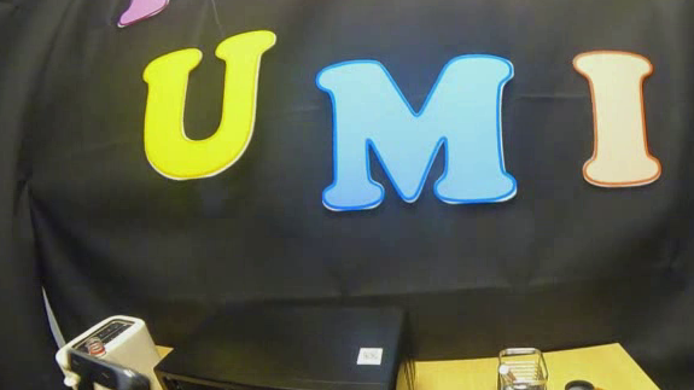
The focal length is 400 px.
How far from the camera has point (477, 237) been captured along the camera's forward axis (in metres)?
0.64

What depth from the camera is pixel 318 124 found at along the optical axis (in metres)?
0.68

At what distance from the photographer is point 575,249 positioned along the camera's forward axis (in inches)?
23.59

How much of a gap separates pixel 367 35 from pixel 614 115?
480 mm

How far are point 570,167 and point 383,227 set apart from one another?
1.164 feet

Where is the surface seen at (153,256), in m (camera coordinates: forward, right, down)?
(0.778, -0.445, 0.132)

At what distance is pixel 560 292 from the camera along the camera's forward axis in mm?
611

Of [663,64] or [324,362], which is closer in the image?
[324,362]

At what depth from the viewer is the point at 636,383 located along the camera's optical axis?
0.44 m

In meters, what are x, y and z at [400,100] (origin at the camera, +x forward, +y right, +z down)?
(0.644, 0.083, -0.184)

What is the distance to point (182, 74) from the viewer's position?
2.388 ft

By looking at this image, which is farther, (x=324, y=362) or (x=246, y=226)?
(x=246, y=226)

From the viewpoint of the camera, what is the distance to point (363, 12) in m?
0.65

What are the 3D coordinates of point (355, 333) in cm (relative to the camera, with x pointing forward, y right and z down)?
(50.1, 0.3, 21.3)

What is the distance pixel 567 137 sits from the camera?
0.59m

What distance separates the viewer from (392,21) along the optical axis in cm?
63.6

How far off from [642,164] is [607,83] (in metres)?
0.19

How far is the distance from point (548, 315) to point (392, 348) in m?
0.37

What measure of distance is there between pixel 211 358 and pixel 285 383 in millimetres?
144

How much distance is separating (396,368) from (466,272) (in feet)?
1.00
